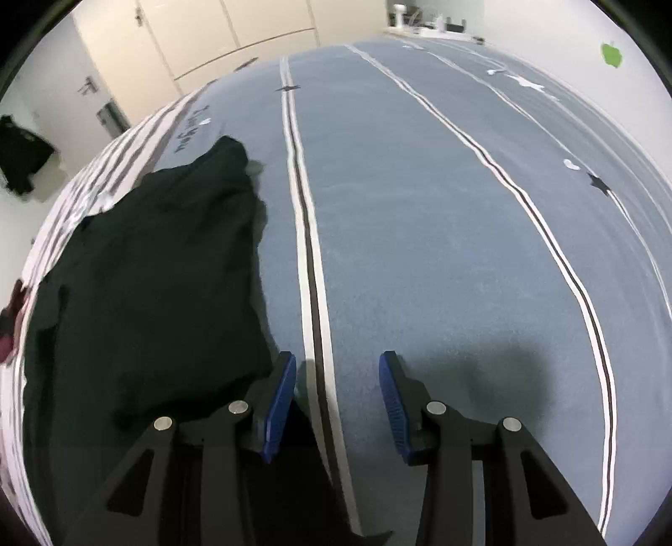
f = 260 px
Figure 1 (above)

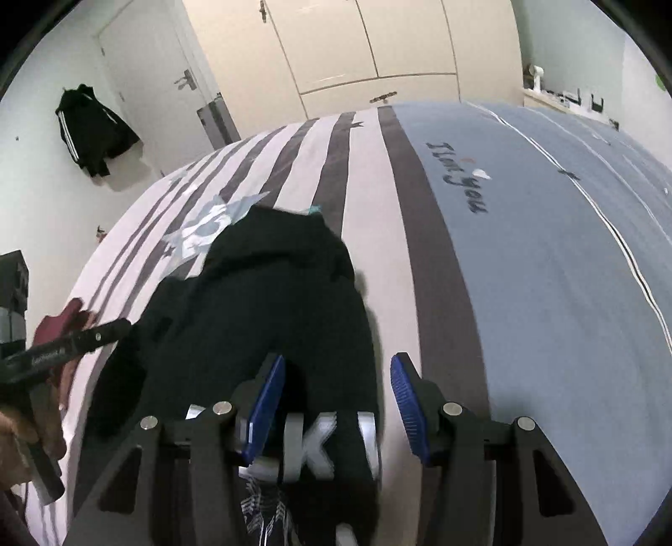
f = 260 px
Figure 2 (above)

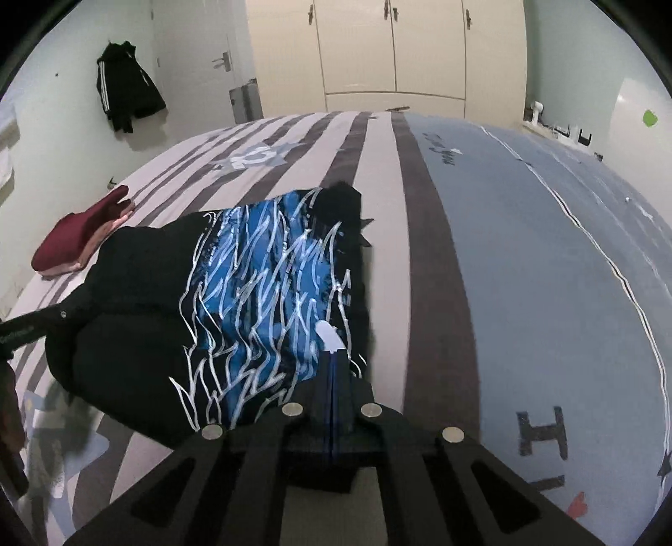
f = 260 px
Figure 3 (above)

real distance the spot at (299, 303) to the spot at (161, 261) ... 13 cm
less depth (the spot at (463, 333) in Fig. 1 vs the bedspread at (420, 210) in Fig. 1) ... the spot at (463, 333) in Fig. 1
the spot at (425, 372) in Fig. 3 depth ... 13 cm
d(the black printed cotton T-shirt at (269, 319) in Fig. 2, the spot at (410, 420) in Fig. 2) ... 8 cm
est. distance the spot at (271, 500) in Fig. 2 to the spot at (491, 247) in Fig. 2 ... 23 cm
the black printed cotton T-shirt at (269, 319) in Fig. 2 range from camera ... 13 cm
